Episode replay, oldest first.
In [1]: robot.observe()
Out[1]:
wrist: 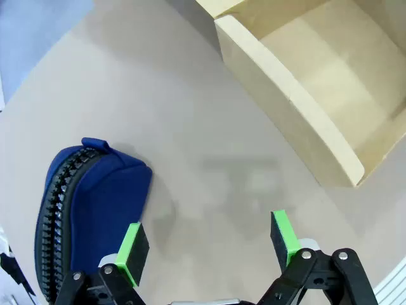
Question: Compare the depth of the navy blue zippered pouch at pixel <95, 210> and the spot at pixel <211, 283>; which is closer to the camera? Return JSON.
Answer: {"result": "navy blue zippered pouch at pixel <95, 210>"}

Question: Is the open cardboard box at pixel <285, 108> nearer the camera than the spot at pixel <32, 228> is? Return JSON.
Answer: {"result": true}

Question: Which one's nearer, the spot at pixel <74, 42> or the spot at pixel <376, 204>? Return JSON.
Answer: {"result": "spot at pixel <376, 204>"}

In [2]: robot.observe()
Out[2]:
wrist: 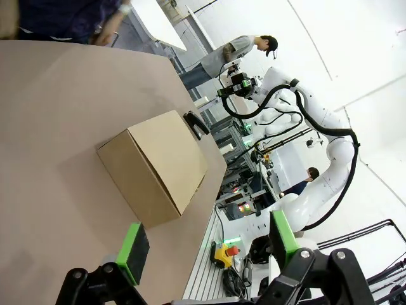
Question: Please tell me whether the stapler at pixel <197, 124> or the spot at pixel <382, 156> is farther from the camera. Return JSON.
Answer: {"result": "spot at pixel <382, 156>"}

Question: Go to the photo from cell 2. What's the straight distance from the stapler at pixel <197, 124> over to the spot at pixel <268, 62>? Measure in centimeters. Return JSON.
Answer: {"result_cm": 335.0}

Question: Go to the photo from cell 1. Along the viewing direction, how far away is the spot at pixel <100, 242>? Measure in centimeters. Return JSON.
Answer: {"result_cm": 20.3}

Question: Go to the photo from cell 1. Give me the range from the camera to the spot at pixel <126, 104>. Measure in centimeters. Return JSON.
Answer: {"result_cm": 27.7}

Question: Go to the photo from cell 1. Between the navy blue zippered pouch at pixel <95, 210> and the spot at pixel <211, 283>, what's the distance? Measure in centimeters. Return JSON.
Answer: {"result_cm": 15.2}

